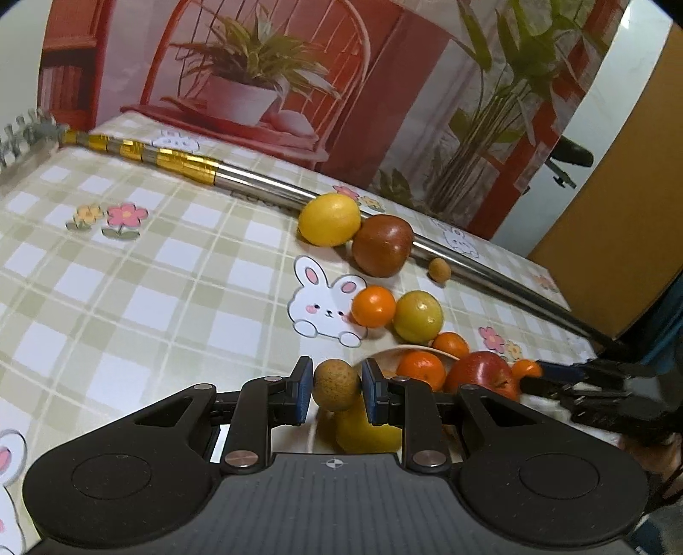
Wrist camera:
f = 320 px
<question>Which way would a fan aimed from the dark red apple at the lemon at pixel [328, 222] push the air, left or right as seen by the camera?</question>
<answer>left</answer>
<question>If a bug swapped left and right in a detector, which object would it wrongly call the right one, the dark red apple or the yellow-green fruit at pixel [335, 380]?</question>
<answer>the yellow-green fruit</answer>
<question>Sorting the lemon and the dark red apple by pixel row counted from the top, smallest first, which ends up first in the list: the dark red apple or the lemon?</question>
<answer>the lemon</answer>
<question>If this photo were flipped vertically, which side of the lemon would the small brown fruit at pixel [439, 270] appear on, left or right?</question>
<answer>right</answer>
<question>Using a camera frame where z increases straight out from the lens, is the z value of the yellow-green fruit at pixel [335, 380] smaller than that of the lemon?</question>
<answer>yes</answer>
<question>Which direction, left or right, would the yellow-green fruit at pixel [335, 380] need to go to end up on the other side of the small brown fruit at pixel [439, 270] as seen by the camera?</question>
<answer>right</answer>
